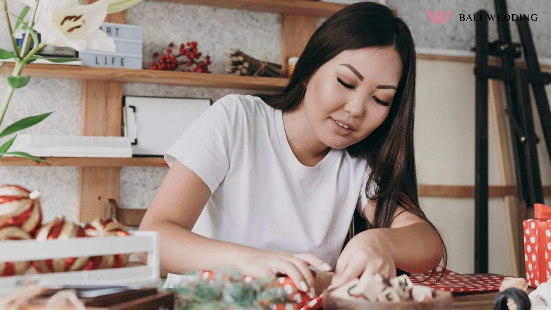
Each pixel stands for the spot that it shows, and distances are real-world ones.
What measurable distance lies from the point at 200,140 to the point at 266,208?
9.9 inches

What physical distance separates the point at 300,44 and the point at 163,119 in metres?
0.79

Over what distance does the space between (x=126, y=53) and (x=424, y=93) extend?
5.11 feet

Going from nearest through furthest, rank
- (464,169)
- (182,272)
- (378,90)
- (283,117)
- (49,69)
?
1. (182,272)
2. (378,90)
3. (283,117)
4. (49,69)
5. (464,169)

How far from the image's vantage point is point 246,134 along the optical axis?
119cm

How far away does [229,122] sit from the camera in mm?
1160

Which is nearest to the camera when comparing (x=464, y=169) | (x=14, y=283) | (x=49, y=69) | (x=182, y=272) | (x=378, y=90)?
(x=14, y=283)

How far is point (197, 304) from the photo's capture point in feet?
1.45

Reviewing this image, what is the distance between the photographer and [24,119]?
1.85 ft

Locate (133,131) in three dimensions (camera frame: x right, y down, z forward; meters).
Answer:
(-0.63, -0.11, 2.18)

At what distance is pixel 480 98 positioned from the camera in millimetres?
2523

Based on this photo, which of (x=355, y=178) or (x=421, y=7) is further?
(x=421, y=7)

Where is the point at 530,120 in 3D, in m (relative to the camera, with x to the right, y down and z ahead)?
(1.31, -0.18, 2.52)

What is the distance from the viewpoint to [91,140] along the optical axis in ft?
6.38

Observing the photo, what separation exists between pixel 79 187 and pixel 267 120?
124 centimetres

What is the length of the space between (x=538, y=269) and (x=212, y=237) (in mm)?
709

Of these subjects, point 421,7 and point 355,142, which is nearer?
point 355,142

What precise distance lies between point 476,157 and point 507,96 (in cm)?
43

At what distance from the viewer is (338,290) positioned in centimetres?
47

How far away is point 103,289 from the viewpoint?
0.42m

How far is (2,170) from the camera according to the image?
204cm

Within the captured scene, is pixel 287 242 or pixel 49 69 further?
pixel 49 69

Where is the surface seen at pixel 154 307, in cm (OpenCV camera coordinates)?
(-11, 13, 42)
